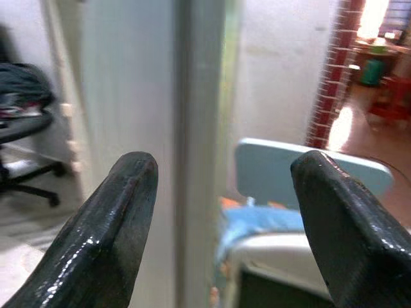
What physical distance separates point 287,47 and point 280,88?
0.13 metres

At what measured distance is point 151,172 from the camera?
0.09 m

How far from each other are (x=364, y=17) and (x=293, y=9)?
0.20 meters

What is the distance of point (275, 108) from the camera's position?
929 millimetres

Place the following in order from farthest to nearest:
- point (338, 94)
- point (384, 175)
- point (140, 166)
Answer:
1. point (338, 94)
2. point (384, 175)
3. point (140, 166)

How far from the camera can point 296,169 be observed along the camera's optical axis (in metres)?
0.10

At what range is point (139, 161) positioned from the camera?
8.7 cm

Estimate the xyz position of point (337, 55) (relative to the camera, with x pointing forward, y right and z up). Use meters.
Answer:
(0.796, 0.405, 0.296)

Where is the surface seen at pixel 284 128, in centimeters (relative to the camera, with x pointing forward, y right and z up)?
(94.7, 28.5, 8.6)

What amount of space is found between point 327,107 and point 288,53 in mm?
220

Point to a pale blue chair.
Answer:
[273, 173]

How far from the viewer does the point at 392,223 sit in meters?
0.06

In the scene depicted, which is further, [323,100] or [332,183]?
[323,100]

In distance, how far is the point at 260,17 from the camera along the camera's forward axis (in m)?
0.84

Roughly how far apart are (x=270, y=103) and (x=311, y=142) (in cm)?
19.8

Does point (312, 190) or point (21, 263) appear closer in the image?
point (312, 190)

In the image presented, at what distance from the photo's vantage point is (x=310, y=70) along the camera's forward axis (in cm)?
84.9

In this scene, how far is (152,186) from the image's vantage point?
8.9 centimetres
